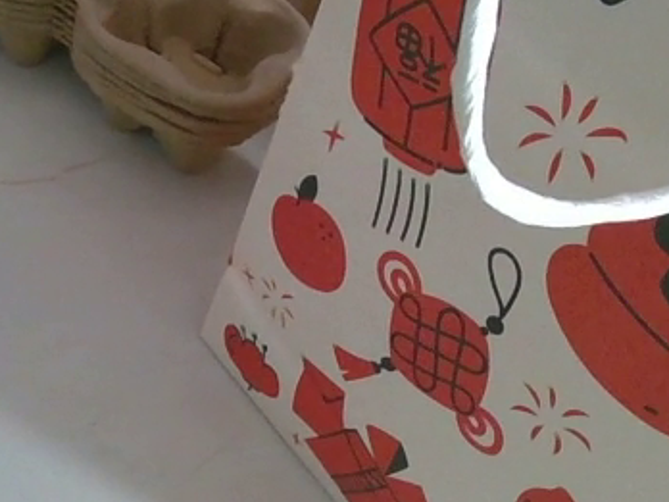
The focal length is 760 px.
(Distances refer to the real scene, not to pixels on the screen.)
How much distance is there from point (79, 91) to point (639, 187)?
32.9 cm

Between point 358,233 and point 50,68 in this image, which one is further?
point 50,68

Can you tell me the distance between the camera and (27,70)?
15.89 inches

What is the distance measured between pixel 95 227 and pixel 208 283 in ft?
0.198

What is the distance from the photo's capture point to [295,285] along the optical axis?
10.48 inches

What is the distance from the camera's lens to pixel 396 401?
24.5 centimetres

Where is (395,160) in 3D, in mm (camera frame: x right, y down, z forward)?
(16, -25, 210)

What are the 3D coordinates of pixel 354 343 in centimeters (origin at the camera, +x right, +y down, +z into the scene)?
(0.6, 3.1, 25.1)

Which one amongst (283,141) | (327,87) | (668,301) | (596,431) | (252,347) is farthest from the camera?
(252,347)

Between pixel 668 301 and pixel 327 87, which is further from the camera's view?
pixel 327 87

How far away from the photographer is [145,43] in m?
0.391

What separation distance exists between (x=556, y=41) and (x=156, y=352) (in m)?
0.226

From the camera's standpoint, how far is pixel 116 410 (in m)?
0.305

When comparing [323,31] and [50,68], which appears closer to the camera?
[323,31]

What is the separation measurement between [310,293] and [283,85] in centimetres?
13.9

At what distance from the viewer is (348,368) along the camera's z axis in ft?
0.849

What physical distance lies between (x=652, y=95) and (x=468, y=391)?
101 mm

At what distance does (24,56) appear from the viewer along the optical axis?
1.291 ft

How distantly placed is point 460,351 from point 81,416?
165 millimetres

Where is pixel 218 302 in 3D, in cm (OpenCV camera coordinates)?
(-4.9, 2.2, 31.5)

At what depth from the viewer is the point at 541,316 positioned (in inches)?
7.54

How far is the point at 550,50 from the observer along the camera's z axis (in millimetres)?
161

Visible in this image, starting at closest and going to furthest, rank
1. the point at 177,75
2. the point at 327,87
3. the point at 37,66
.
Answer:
the point at 327,87 < the point at 177,75 < the point at 37,66
